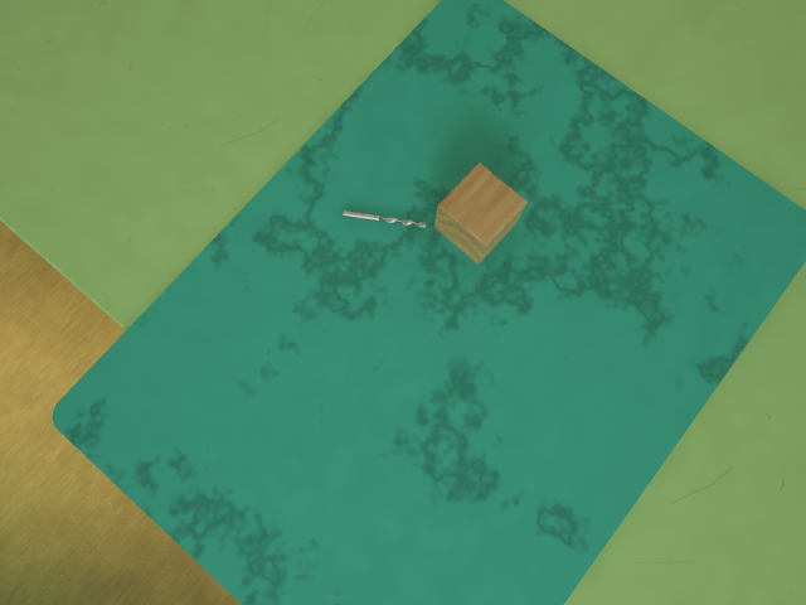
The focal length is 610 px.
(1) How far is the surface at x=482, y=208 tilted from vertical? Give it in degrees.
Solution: 90
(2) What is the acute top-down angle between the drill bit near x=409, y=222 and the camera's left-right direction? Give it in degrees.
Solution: 8
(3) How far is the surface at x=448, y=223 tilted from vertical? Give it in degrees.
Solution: 1
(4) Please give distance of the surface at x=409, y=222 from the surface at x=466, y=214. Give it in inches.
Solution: 2.0
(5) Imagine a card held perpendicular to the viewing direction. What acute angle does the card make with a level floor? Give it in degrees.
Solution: 13
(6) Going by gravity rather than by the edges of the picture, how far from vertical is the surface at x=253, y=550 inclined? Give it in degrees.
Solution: 90
